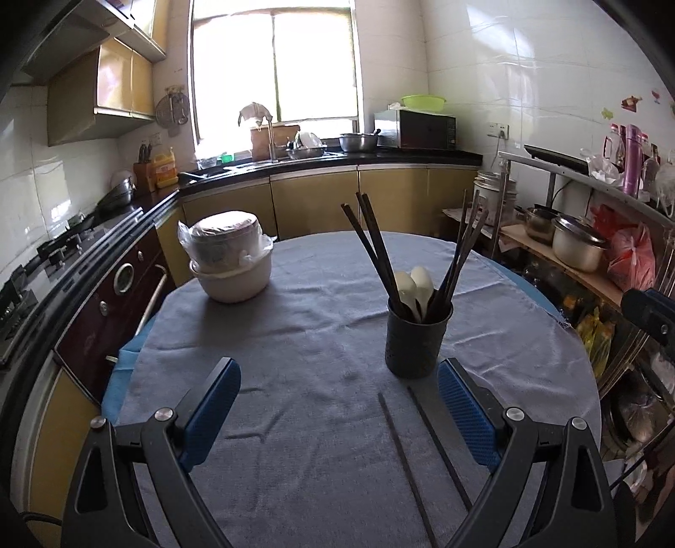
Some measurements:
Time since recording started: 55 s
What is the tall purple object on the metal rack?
A bottle or thermos

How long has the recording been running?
55 seconds

Find the depth of the spot at column 232, row 449.
9.8 in.

Who is nearer to the camera, the spot at column 410, row 297 or the grey-blue towel-like cloth at column 269, row 485?
The grey-blue towel-like cloth at column 269, row 485.

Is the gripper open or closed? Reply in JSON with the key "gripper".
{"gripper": "open"}

Camera-to-round table at column 295, row 337 range?
16.2 in.

Quick one: the spot at column 492, row 425 or the spot at column 203, row 195, which is farther out from the camera?
The spot at column 203, row 195.

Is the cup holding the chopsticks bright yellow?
No, the cup holding the chopsticks is dark grey.

